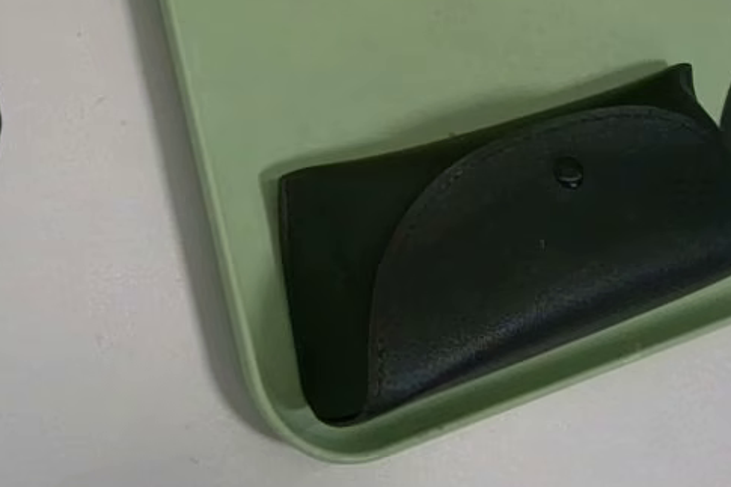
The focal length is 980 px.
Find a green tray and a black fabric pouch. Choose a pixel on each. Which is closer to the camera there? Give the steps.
Green tray: at (385, 15), depth ≈ 31.0 cm
Black fabric pouch: at (493, 241), depth ≈ 27.5 cm
Compare the depths: 27.5 < 31.0
Answer: black fabric pouch
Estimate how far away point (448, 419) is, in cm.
29.8
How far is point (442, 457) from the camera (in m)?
0.30
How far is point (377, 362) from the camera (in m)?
0.26
